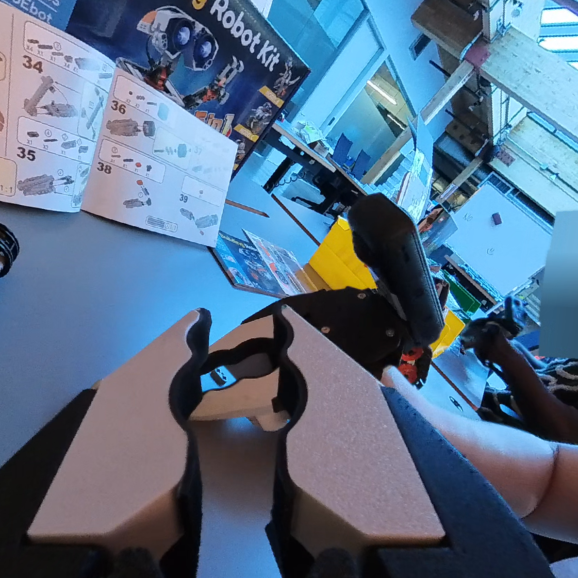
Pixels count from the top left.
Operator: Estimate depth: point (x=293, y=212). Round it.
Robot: approximately 44 in
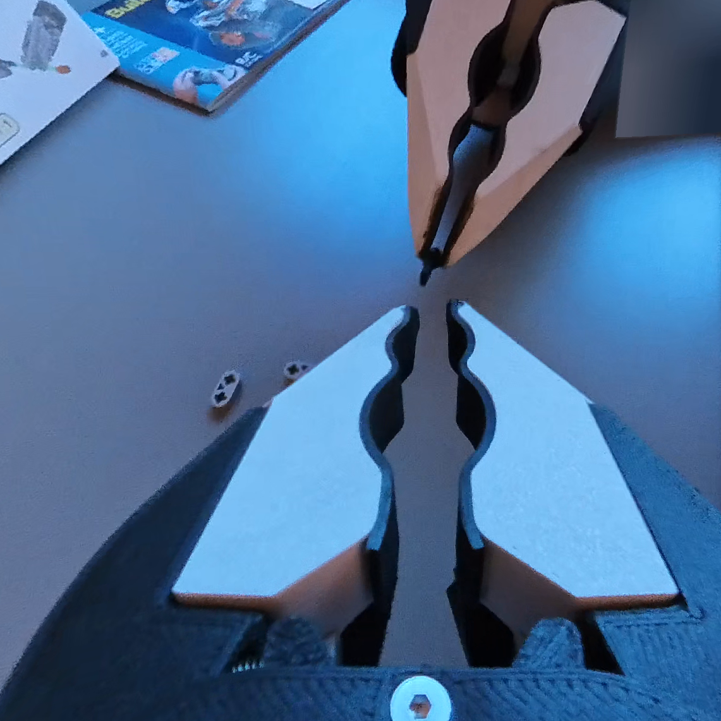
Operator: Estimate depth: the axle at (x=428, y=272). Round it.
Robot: approximately 7 in
